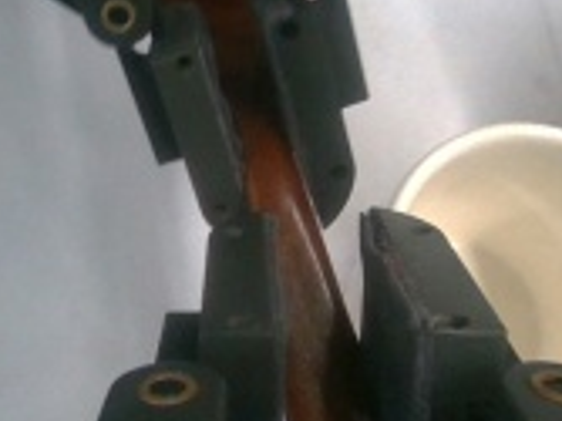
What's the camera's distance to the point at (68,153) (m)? 0.222m
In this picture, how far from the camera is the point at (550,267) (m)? 0.189m
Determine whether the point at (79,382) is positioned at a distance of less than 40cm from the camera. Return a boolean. True
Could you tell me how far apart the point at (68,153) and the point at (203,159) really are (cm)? 11.8cm
